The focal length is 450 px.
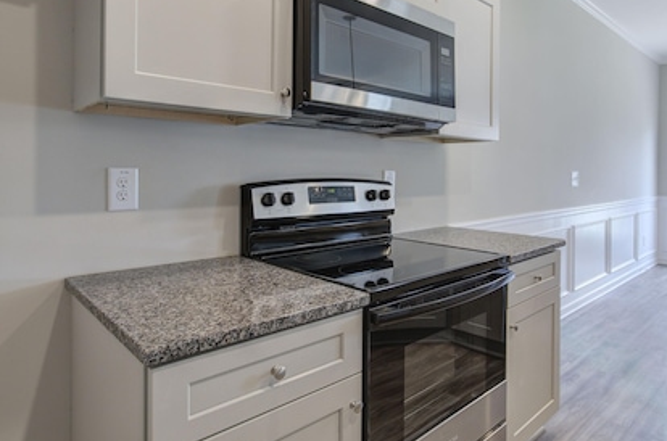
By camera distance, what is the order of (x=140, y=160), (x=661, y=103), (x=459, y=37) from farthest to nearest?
(x=661, y=103)
(x=459, y=37)
(x=140, y=160)

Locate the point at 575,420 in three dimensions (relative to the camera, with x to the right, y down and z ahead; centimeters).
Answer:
(121, 99, 238)

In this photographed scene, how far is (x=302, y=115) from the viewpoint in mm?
1483

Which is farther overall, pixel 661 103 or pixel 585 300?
pixel 661 103

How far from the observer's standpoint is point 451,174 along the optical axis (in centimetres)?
258

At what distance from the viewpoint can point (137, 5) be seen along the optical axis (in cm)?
108

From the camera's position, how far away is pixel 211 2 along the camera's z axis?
1206 millimetres

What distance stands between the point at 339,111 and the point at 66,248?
907 millimetres

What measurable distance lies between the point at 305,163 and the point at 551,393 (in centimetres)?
154

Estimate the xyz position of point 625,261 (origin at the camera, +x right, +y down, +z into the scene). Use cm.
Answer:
(312, 42, 491)

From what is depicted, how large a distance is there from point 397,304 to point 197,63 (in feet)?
2.82

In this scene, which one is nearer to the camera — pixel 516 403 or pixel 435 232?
pixel 516 403

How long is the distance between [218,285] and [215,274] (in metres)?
0.13

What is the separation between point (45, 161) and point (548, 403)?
2212 mm

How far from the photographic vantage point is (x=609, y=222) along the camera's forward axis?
14.7 ft

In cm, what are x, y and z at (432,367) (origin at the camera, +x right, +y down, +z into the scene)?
(31, 45, 147)

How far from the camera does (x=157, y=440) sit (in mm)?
872

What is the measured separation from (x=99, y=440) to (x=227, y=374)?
450mm

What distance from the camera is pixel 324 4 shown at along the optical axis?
4.46 feet

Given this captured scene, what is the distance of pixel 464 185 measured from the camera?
2687 millimetres

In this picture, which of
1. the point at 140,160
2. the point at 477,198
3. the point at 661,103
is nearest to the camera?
the point at 140,160

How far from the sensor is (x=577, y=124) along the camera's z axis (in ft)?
12.6
